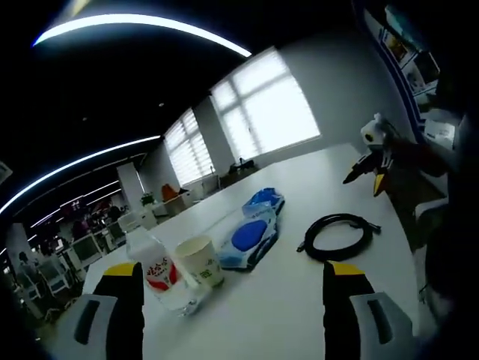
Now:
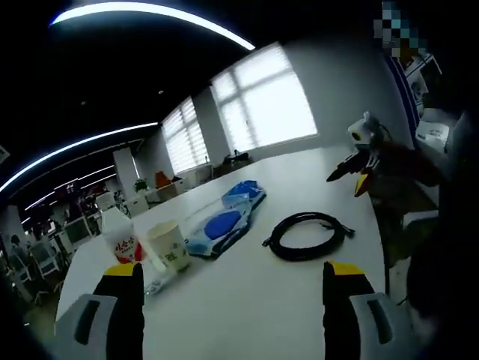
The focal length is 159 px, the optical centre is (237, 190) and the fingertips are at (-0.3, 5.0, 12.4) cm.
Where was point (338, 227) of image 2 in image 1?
[365, 225]
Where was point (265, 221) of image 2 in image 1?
[292, 227]
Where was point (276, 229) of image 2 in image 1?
[308, 234]
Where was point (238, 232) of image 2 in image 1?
[268, 241]
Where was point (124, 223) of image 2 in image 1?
[149, 242]
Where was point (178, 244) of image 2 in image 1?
[213, 260]
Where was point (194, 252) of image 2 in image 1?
[227, 265]
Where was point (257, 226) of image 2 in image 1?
[284, 233]
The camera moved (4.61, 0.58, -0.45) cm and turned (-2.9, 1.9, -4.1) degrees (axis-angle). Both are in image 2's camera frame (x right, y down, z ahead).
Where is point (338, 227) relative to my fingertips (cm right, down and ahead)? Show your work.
Match in image 1: (365, 225)
Lens distortion: too large to triangulate
Depth by eye ≈ 22.0 cm
Right of the camera ≈ 16.9 cm
Down from the camera ≈ 6.2 cm
Offset = (right, down, depth) - fingertips = (16.9, 6.2, 22.0) - (-0.3, 5.0, 12.4) = (17.2, 1.2, 9.6) cm
Between the fingers? no
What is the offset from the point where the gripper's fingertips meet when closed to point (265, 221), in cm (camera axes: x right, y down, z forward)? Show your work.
Match in image 1: (292, 227)
Lens distortion: too large to triangulate
Depth by eye ≈ 37.0 cm
Right of the camera ≈ 6.7 cm
Down from the camera ≈ 7.4 cm
Offset = (right, down, depth) - fingertips = (6.7, 7.4, 37.0) - (-0.3, 5.0, 12.4) = (7.0, 2.4, 24.6) cm
Between the fingers? no
